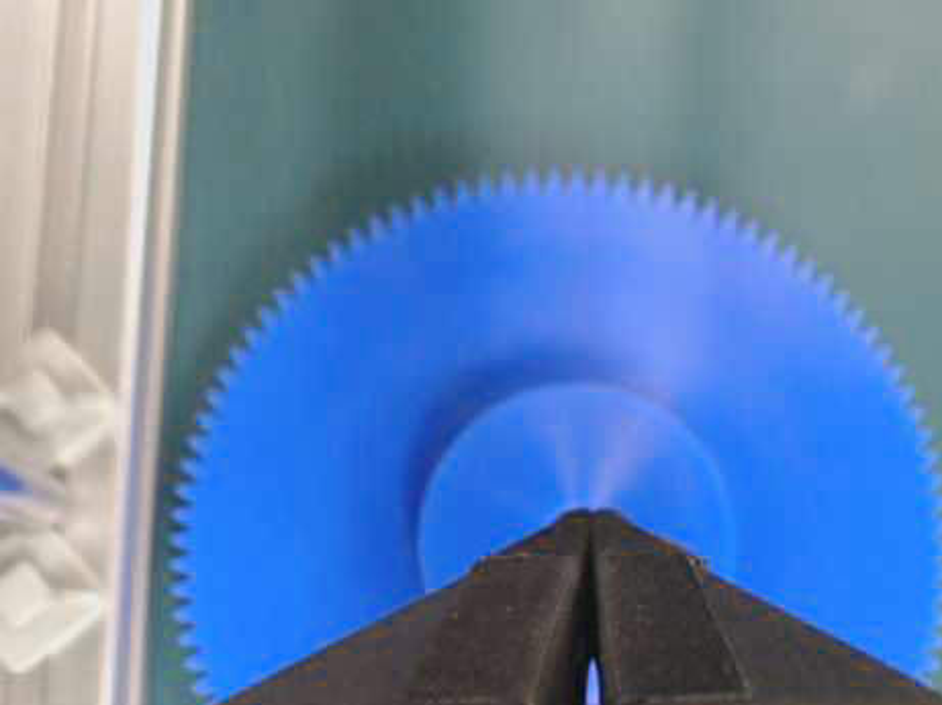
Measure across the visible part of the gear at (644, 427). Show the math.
Actual size ~ 15.1 cm
Endpoints: (190, 441), (917, 420)
Size in the image = sqrt((917 - 190)**2 + (441 - 420)**2) = 727 px
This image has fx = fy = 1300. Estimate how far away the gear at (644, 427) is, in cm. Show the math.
Distance from the camera = focal length * actual size / size in the image = 1300 * 15.1 / 727 = 27.0 cm
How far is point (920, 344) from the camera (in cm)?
29.4
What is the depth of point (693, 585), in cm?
12.8
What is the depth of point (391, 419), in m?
0.266
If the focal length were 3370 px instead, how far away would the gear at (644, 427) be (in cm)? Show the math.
Distance from the camera = focal length * actual size / size in the image = 3370 * 15.1 / 727 = 70.0 cm
